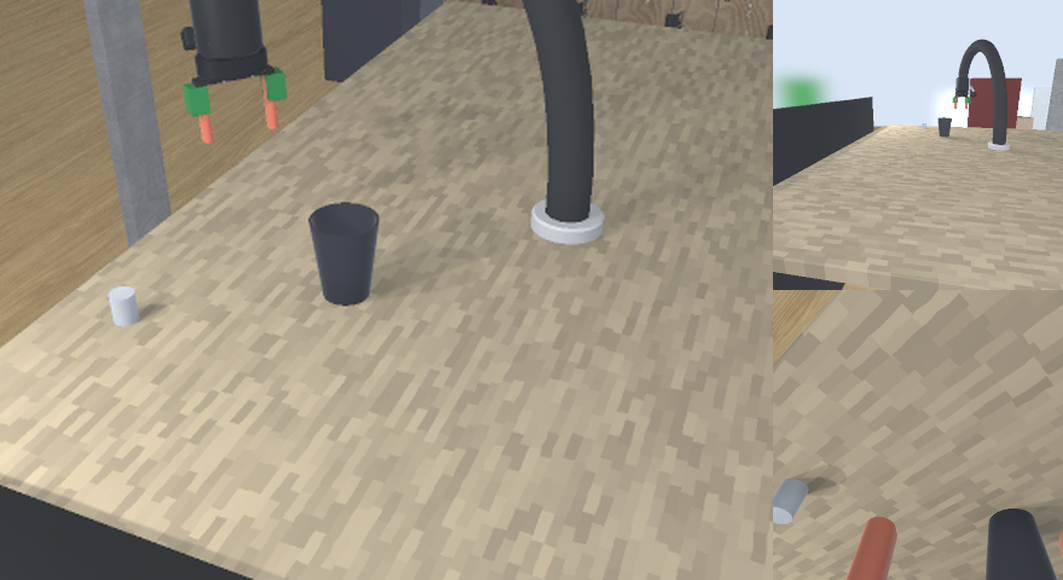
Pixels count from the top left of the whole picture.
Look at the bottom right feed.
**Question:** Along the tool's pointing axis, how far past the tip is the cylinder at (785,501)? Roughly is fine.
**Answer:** 11cm.

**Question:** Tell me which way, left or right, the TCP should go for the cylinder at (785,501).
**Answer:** Left.

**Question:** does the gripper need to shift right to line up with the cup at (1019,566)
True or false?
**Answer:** True.

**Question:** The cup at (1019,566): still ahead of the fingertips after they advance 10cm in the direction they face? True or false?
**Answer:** False.

